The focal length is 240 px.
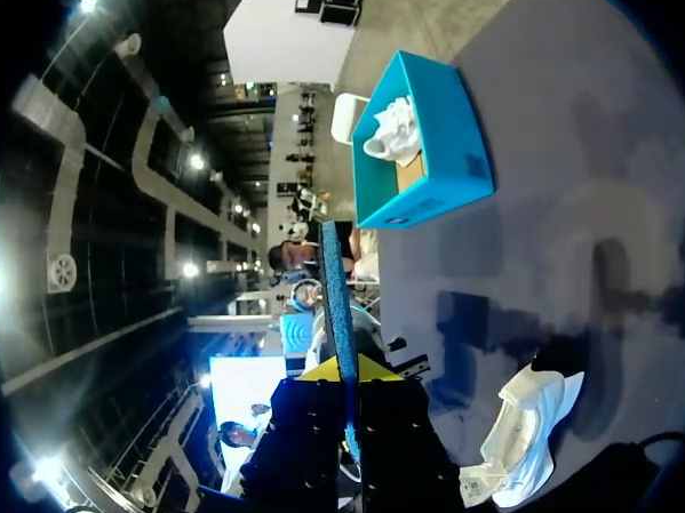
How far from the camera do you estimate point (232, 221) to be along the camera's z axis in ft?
23.159

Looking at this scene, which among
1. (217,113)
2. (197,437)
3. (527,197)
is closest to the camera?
(527,197)

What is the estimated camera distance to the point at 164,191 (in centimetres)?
474.8

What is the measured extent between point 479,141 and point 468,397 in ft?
1.635

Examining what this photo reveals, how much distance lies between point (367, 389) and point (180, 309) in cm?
698.4

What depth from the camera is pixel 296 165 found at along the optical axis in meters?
7.059

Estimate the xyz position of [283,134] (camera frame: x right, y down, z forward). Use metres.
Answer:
(-1.886, -3.859, 6.732)

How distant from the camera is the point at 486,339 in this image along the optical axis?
360 mm

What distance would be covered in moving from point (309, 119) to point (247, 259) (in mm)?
4840

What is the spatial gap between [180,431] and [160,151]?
693.6cm

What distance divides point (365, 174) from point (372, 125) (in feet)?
0.488

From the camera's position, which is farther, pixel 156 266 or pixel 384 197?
pixel 156 266

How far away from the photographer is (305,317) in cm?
310.9

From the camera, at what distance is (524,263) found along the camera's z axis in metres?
0.285

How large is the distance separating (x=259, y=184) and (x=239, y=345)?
497.2 cm

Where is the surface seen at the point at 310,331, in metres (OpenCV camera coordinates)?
(-0.436, 1.013, 3.115)

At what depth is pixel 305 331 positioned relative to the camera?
10.210 feet

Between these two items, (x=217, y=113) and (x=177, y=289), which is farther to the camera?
(x=217, y=113)

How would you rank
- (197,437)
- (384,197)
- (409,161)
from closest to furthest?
(409,161), (384,197), (197,437)

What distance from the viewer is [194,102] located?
17.312ft

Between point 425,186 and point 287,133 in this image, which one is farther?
point 287,133

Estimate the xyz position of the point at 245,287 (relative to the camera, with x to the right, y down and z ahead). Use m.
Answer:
(-2.981, 0.920, 6.915)

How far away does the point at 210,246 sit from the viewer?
22.198 feet
